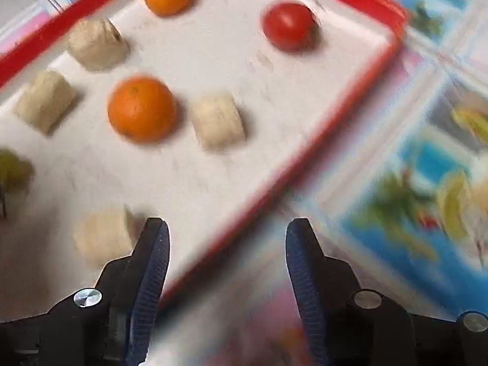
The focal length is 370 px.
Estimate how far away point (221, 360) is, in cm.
13.6
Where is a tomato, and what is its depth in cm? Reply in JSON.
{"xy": [289, 25], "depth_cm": 20.7}
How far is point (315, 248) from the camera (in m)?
0.101
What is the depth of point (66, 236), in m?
0.175
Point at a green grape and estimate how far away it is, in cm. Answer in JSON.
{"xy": [6, 168], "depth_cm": 18.3}
